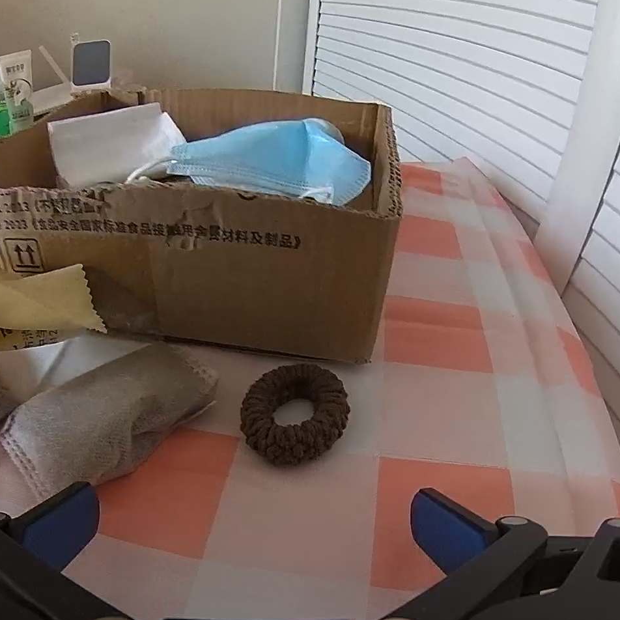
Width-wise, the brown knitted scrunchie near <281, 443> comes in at 4 cm.
